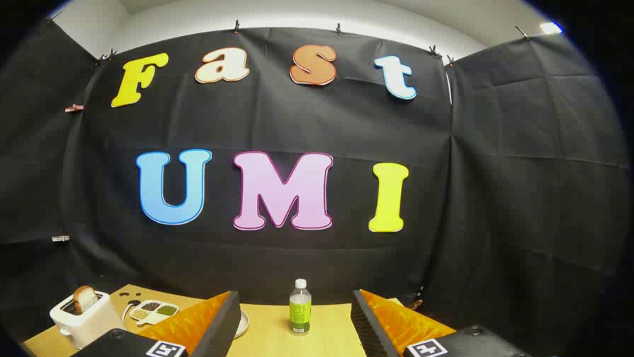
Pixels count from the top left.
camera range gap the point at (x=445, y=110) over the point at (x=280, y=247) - 18 cm
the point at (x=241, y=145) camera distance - 80 cm
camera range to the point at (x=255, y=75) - 84 cm
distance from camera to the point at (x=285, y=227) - 80 cm
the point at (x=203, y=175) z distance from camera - 77 cm
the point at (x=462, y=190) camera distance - 87 cm
